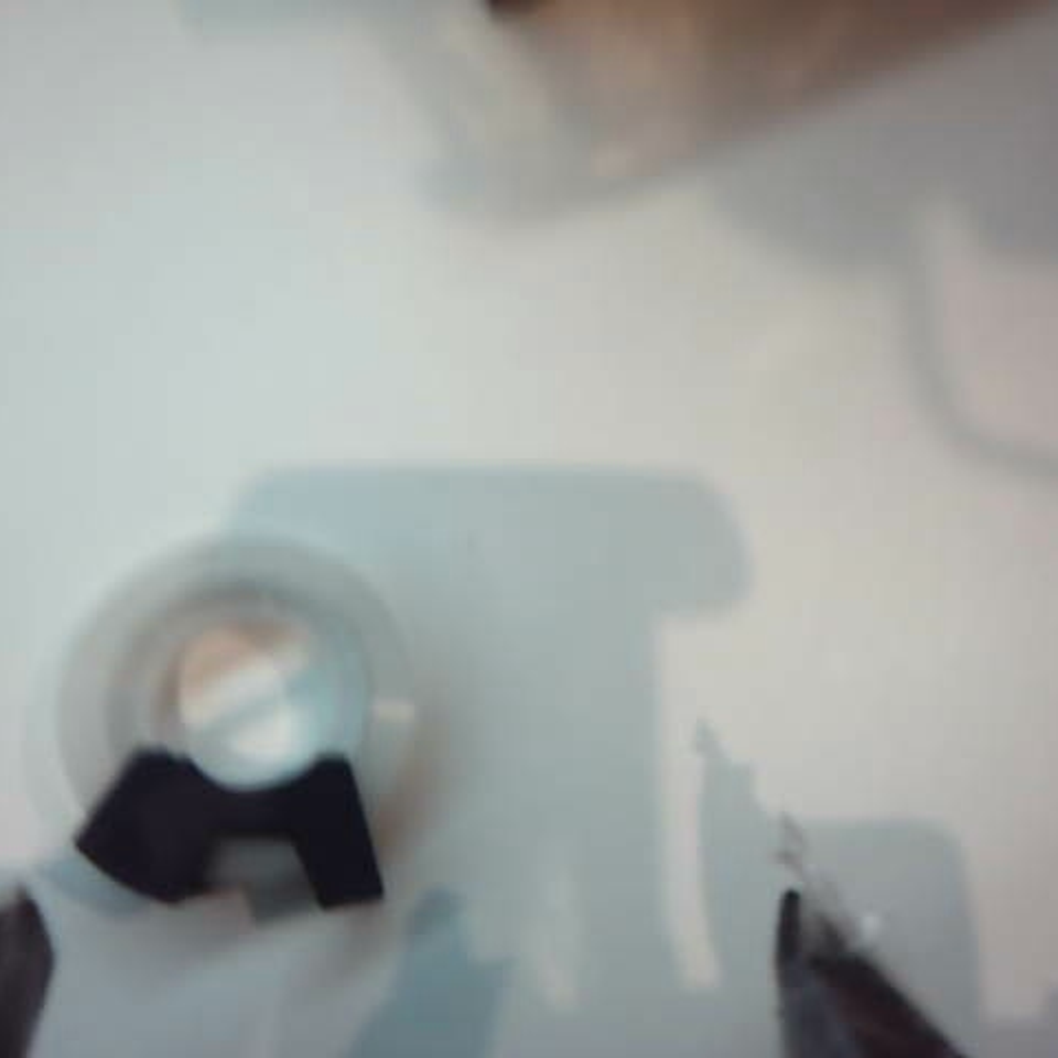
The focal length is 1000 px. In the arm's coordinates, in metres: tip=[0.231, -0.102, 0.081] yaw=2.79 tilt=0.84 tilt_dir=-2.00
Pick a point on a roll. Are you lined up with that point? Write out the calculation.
Roll: at (236, 695)
Spot straight below the gripper: (404, 912)
Error right in the picture ≈ -0.027 m
Error up in the picture ≈ 0.031 m
Picture right, in the arm's axes = (cos(yaw), sin(yaw)) = (cos(2.79), sin(2.79)) = (-0.939, 0.344)
Picture up, in the arm's axes = (-sin(yaw), cos(yaw)) = (-0.344, -0.939)
Move = error right × picture right + error up × picture up = -0.027 × (-0.939, 0.344) + 0.031 × (-0.344, -0.939) = (0.015, -0.038) m
New position = tip + move = (0.231, -0.102) + (0.015, -0.038) = (0.246, -0.140) m
Length of the move = √(0.015² + (-0.038)²) = 0.041 m
Lined up (within 0.02 m)? 0.041 ≥ 0.02, so no
